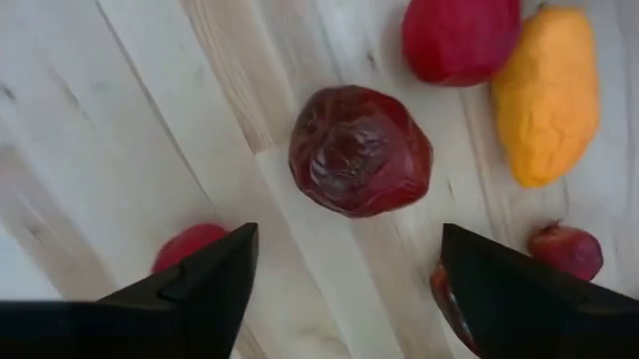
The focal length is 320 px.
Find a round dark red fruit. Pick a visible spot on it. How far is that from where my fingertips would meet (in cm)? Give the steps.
Where the fingertips would meet: pixel (351, 236), depth ≈ 10.9 cm
Round dark red fruit: pixel (360, 151), depth ≈ 17.4 cm
Forward = object depth - fingertip depth = 17.4 - 10.9 = 6.5 cm
Right of the fingertips ≈ 1.1 cm
Down from the fingertips ≈ -3.5 cm
Distance = √(forward² + right² + down²) = √(6.5² + 1.1² + (-3.5)²) = 7.5 cm
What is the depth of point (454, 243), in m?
0.095
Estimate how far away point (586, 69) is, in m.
0.200
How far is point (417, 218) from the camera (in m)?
0.264
